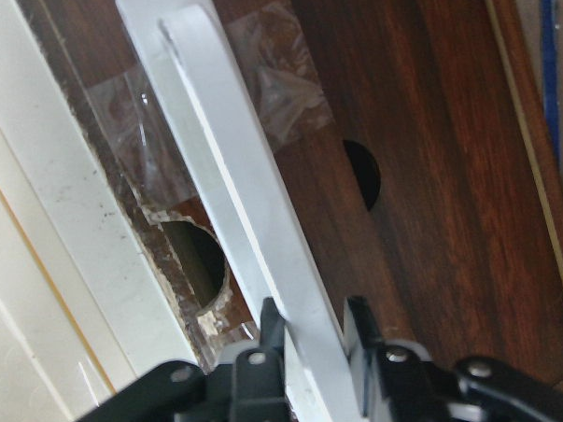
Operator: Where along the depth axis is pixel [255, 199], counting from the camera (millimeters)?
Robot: 127 mm
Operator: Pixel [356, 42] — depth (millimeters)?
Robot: 193 mm
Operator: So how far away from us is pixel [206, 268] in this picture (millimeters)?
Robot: 193 mm
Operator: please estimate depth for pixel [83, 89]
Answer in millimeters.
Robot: 171 mm
